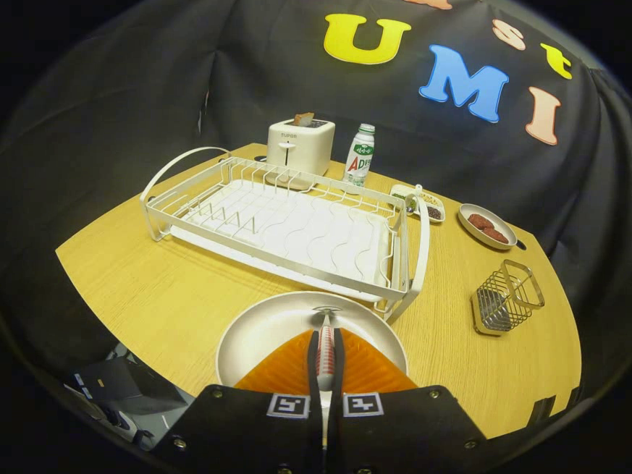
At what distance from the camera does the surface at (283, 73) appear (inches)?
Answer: 27.4in
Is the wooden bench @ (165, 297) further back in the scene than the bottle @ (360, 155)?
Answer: No
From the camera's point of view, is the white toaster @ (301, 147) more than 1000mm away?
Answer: No
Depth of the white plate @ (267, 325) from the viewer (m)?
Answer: 0.242m
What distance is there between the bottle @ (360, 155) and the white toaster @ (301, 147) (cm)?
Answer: 13.7cm
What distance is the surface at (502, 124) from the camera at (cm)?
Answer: 59.5cm
